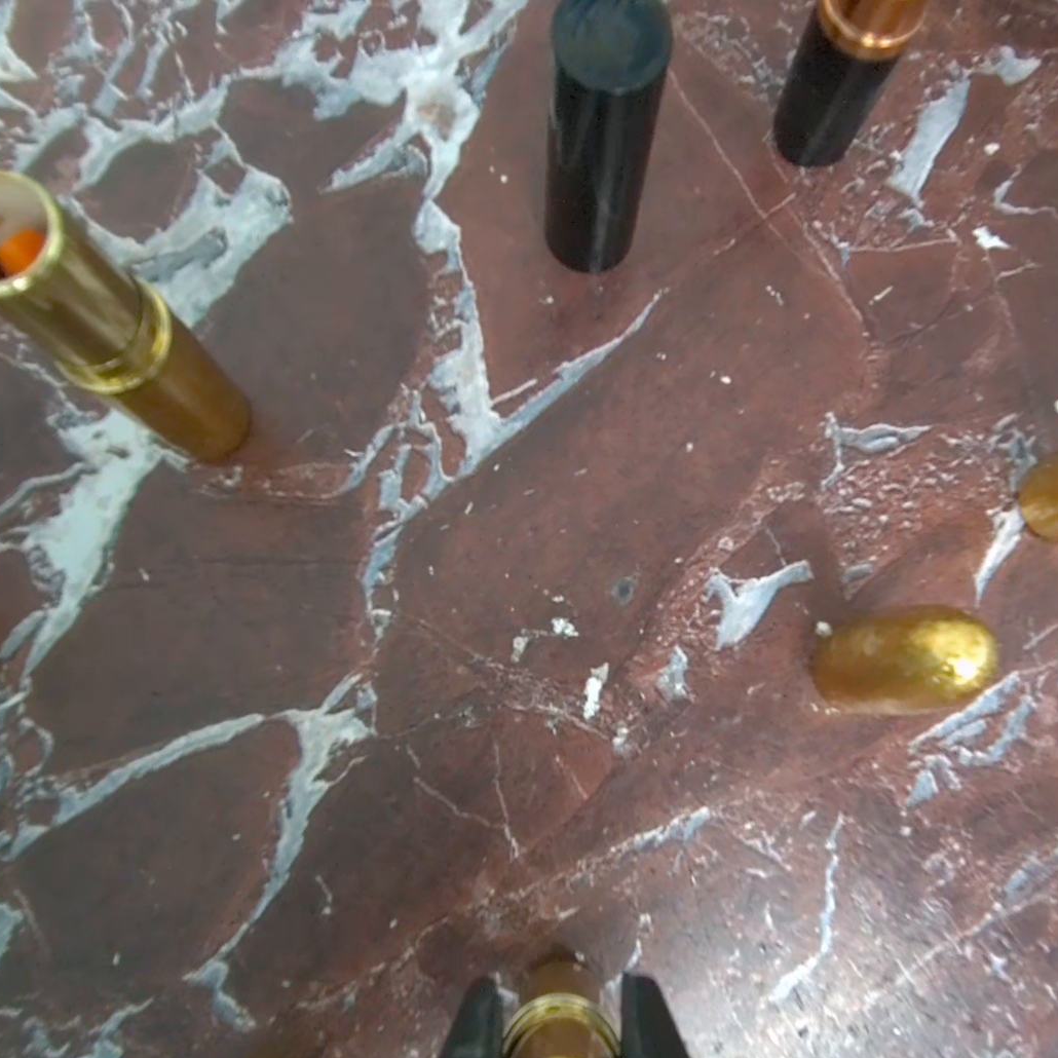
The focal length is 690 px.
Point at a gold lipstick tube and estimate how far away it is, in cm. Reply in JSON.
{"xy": [113, 336], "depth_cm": 10.6}
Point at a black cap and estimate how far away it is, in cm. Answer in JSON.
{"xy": [593, 53], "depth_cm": 11.2}
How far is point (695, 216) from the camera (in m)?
0.159
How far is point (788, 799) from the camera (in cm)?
14.4
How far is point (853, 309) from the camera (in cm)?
15.7
